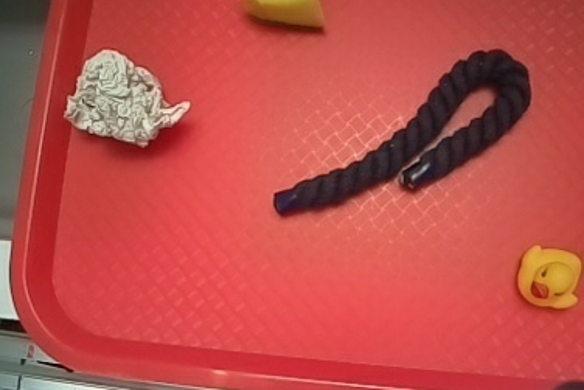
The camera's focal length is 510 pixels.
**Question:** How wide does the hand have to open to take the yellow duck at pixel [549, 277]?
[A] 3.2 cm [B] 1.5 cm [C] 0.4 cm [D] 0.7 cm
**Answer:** [A] 3.2 cm

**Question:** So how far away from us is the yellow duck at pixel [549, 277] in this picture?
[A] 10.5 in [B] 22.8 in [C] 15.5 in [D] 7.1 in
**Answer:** [A] 10.5 in

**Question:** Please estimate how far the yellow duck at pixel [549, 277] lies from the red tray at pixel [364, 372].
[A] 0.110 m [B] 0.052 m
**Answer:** [A] 0.110 m

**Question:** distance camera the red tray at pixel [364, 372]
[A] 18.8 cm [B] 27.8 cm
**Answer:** [B] 27.8 cm

